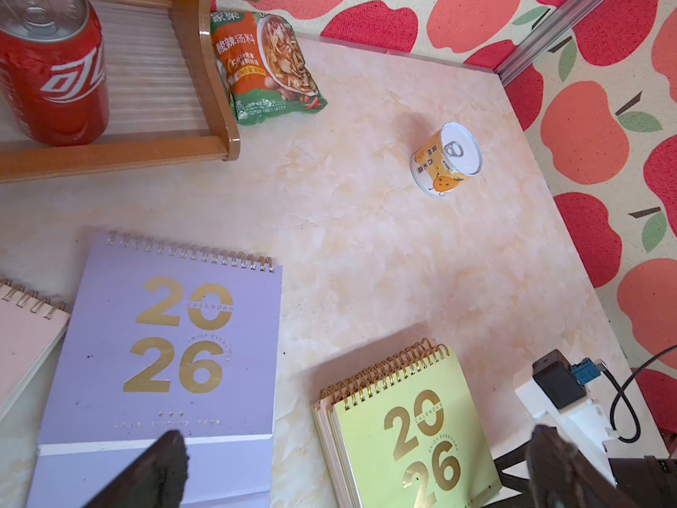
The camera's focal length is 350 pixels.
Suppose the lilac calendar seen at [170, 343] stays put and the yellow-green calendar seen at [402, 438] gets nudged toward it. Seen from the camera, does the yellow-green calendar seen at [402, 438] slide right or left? Left
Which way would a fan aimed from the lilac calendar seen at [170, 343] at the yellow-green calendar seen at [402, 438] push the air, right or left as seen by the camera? Right
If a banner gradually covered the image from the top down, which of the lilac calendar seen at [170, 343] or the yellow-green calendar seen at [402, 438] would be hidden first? The lilac calendar
